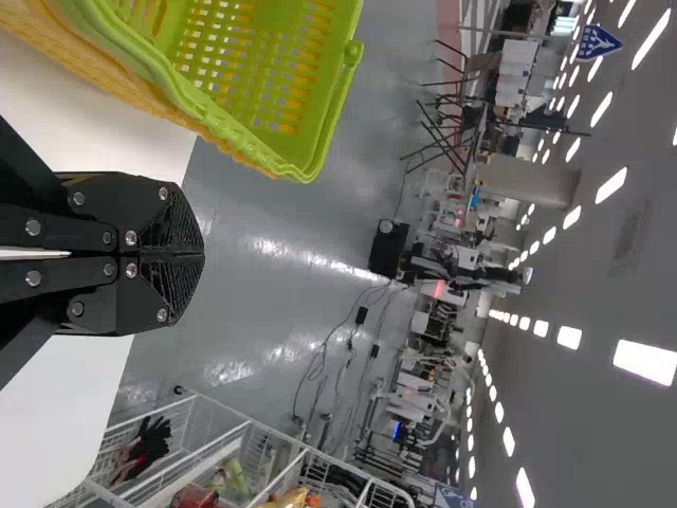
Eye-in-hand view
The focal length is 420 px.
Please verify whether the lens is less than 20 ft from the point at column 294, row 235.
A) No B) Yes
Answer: B)
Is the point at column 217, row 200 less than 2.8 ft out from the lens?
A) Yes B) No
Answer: B)
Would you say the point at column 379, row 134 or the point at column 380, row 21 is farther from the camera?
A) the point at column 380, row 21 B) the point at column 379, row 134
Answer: B)
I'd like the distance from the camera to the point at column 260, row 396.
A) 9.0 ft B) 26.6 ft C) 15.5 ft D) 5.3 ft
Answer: A)
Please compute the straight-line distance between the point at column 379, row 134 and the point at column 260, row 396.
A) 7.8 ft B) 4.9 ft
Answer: A)
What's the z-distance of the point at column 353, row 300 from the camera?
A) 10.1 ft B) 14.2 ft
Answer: B)
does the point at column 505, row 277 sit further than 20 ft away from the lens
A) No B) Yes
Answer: A)
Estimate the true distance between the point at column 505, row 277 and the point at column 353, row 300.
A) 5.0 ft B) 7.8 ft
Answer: A)
